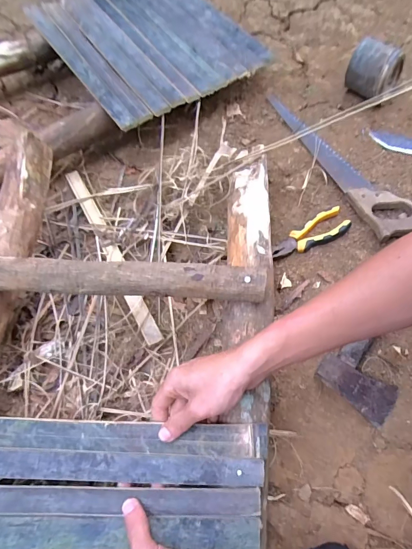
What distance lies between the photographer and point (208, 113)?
77.5 centimetres

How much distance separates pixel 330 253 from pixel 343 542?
1.419ft

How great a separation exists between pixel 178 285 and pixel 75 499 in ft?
0.83

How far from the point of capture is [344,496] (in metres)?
0.42

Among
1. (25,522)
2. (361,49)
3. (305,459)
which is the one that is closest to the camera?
(25,522)

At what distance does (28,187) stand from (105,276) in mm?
238

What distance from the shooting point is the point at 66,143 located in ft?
2.29

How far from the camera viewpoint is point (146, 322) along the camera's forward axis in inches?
21.64

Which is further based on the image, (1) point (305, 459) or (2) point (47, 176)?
(2) point (47, 176)

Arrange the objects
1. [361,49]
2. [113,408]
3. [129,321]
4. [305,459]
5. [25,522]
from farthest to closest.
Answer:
1. [361,49]
2. [129,321]
3. [113,408]
4. [305,459]
5. [25,522]

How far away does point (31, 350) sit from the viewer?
1.800ft

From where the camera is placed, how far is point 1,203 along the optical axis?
568mm

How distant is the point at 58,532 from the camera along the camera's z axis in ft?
1.17

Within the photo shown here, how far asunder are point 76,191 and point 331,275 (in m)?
0.50

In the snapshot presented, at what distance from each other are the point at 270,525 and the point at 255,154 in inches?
21.44

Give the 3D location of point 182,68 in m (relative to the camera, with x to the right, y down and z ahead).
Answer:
(-0.035, -0.393, 0.730)

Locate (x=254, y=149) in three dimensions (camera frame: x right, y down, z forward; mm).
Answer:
(87, -199, 582)

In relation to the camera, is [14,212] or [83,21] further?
[83,21]

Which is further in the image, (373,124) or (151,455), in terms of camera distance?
(373,124)

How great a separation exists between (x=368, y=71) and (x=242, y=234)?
46.4 centimetres

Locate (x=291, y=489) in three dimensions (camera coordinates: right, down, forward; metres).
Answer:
(0.118, 0.294, 0.436)

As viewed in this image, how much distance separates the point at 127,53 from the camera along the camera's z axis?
0.77 metres

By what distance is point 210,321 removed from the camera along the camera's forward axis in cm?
56.6
